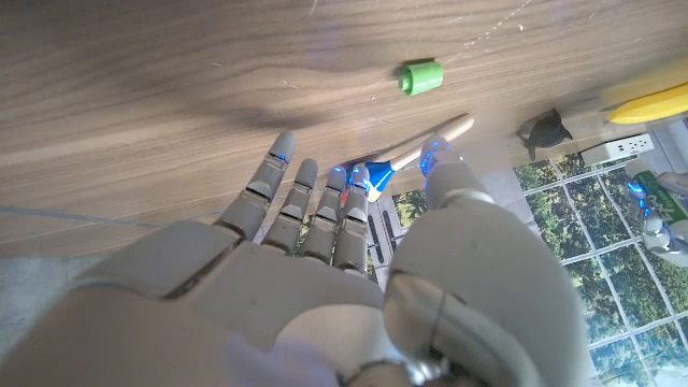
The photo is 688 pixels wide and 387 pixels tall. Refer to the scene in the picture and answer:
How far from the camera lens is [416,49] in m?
0.156

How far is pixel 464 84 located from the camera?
20.9 centimetres

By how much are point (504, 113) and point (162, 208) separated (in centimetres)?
47.2

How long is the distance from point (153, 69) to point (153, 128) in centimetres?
6.2

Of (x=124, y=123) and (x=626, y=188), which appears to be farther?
(x=626, y=188)

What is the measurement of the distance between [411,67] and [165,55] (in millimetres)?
142

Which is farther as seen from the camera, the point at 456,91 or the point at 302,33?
the point at 456,91

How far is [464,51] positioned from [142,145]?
25.1 centimetres

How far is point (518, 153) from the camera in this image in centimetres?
53.0

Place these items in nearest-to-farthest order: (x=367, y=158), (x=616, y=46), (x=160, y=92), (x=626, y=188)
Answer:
(x=160, y=92) < (x=616, y=46) < (x=367, y=158) < (x=626, y=188)

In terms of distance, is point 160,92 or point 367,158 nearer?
point 160,92

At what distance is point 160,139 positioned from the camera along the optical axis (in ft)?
0.614

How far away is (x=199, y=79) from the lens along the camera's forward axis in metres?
0.139

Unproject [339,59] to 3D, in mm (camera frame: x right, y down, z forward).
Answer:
(-6, -82, 149)

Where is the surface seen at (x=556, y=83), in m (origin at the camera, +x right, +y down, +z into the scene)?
(0.215, -0.113, 0.248)

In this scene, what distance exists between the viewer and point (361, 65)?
0.519 feet

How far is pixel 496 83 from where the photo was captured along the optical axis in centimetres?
21.9

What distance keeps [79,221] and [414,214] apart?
661mm

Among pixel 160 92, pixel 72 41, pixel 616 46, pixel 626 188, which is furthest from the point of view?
pixel 626 188

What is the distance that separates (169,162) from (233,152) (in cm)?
5.8

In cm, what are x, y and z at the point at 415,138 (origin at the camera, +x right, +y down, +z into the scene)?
(8.5, -7.5, 30.4)

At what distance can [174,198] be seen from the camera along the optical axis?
0.318 m

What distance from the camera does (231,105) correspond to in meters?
0.168
